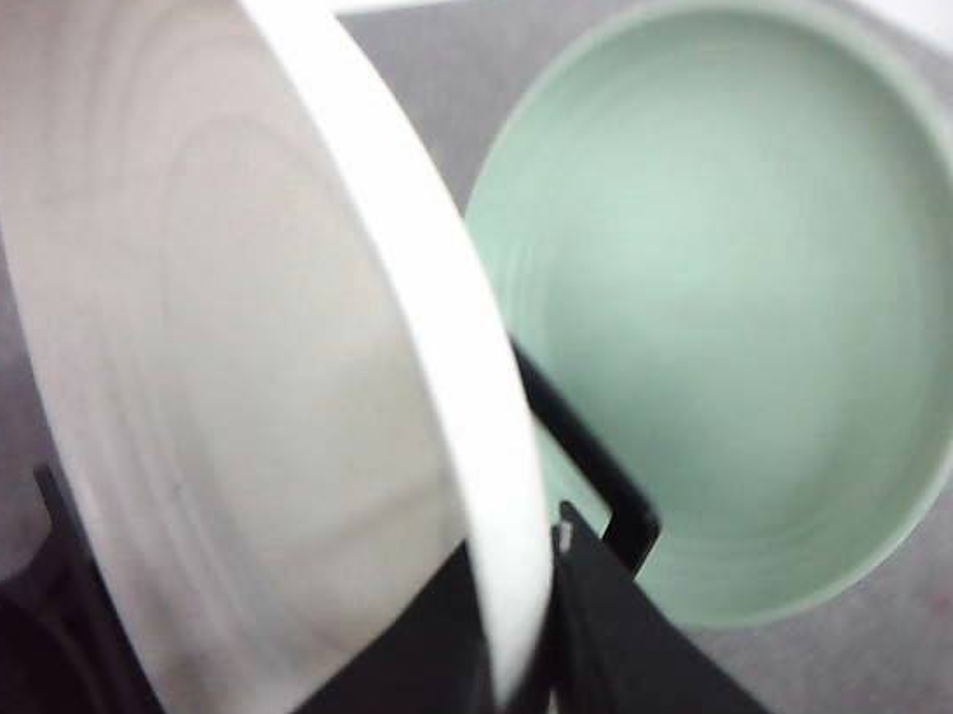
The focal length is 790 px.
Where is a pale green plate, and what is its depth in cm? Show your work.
Pixel: (729, 225)
Edges: (621, 20), (894, 545)
Size in the image = √((894 - 621)² + (545 - 20)²) = 592 px
True size ≈ 19.2 cm
Depth = focal length × true size / size in the image = 790 × 19.2 / 592 = 25.6 cm
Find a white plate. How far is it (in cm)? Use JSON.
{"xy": [276, 373], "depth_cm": 18.2}
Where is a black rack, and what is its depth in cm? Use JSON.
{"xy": [47, 683], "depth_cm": 24.9}
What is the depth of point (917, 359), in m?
0.23
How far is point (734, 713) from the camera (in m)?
0.07
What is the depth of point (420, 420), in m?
0.14
